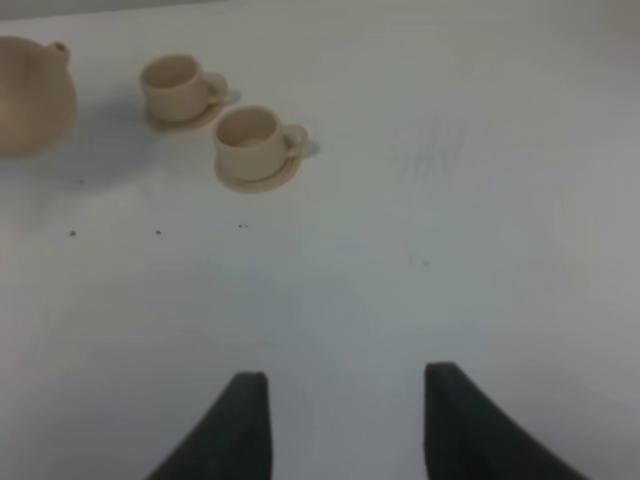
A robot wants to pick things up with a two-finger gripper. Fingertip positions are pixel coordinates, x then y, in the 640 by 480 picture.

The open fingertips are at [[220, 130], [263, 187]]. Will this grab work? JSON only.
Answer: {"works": true}

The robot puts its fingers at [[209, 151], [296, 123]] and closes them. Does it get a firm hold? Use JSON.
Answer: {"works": true}

